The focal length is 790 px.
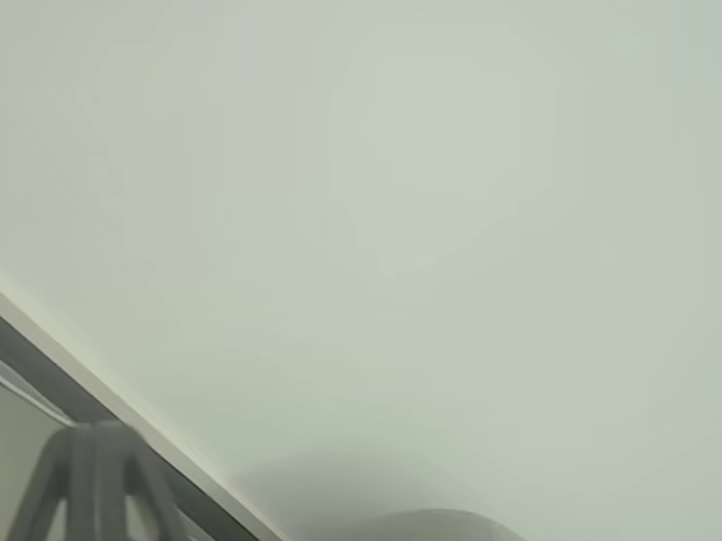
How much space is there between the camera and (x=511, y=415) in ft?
3.041

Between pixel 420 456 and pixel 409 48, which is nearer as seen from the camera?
pixel 409 48

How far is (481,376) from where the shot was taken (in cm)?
89.7

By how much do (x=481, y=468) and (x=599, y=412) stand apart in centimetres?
13.7

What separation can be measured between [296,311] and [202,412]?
0.173 meters

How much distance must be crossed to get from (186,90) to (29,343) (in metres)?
0.326

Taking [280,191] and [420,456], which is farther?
[420,456]

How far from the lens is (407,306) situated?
0.846 m

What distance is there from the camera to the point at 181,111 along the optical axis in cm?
71.9

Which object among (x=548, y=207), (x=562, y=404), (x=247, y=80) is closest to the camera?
(x=247, y=80)

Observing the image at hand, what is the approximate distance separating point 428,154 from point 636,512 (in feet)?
1.737

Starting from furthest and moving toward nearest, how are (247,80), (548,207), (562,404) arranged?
(562,404), (548,207), (247,80)

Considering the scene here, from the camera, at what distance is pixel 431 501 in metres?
0.987

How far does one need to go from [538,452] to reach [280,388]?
30.0 centimetres

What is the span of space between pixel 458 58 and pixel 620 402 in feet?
1.378

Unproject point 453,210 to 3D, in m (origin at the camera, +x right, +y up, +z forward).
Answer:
(0.081, 0.053, 0.798)

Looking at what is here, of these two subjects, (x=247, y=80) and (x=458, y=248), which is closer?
(x=247, y=80)

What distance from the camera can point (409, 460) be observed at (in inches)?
37.40

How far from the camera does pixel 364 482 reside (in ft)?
3.163

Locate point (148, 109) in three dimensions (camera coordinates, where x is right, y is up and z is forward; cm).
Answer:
(-18.8, 14.9, 71.5)

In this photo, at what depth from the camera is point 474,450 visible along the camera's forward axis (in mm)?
948

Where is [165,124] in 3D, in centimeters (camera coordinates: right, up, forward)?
(-17.4, 13.6, 72.3)

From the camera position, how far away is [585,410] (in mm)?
929
